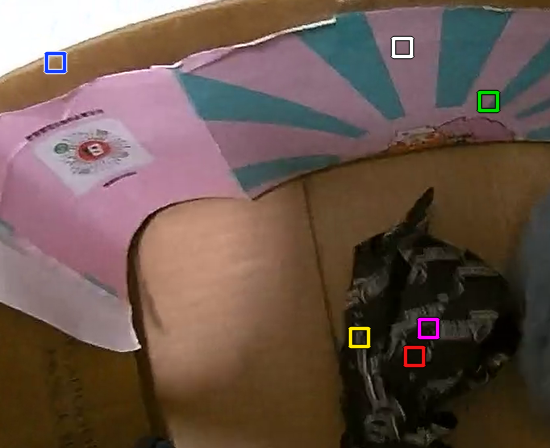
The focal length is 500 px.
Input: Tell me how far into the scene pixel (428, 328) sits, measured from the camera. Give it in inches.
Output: 6.1
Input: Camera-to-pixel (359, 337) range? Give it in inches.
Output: 6.4
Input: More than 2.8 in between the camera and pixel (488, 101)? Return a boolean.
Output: True
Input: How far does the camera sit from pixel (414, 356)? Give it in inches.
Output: 6.0
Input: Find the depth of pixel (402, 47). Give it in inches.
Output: 4.9
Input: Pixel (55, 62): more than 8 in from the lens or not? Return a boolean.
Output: False
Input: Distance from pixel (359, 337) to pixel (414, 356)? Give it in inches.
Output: 0.8
